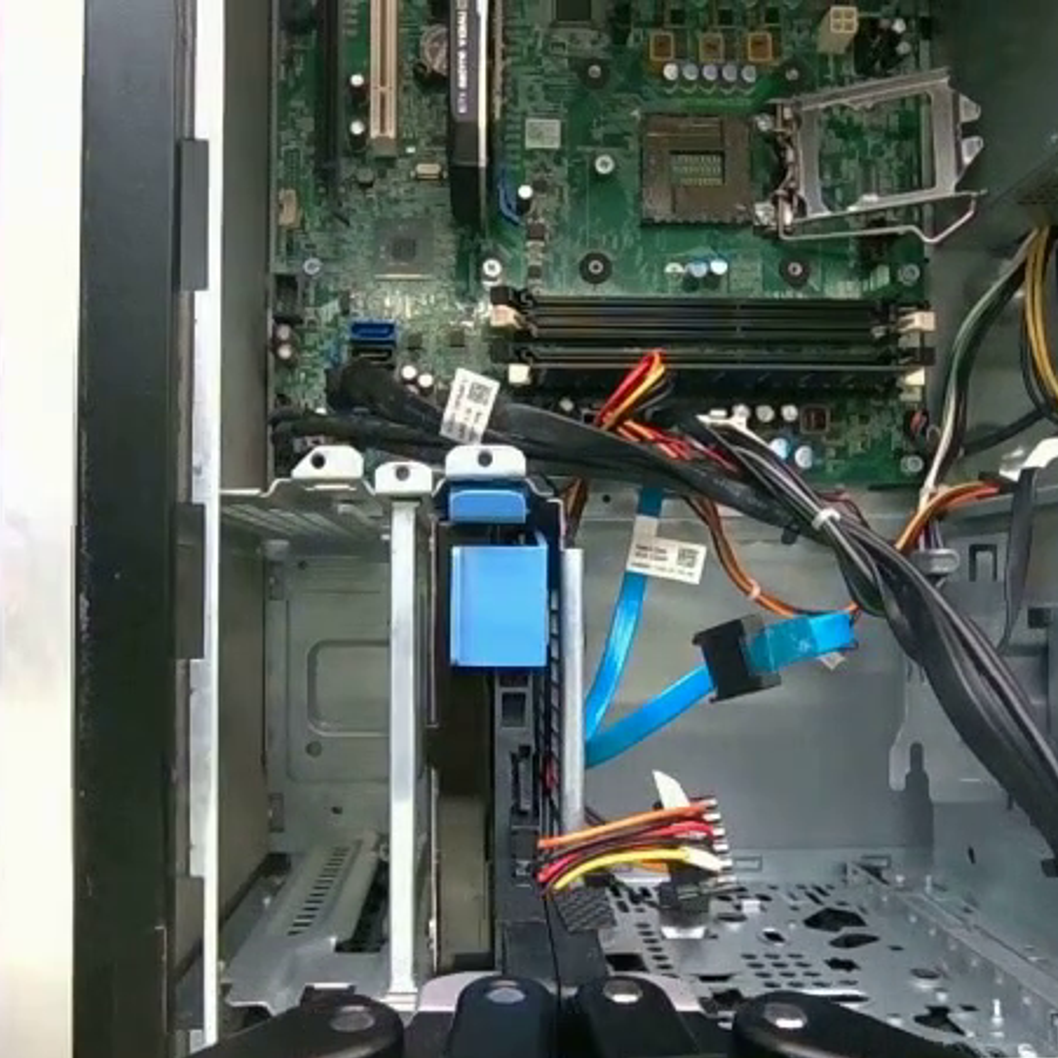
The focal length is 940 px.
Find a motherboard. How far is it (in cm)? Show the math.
Location: (531, 193)
Edge pixels: (275, 242), (925, 242)
Size in pixels = 925 - 275 = 650 px
Actual size: about 24.1 cm
Depth = focal length * actual size / size in pixels = 940 * 24.1 / 650 = 34.9 cm
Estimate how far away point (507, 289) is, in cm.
32.4
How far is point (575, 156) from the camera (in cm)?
34.7
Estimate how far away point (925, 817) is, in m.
0.357
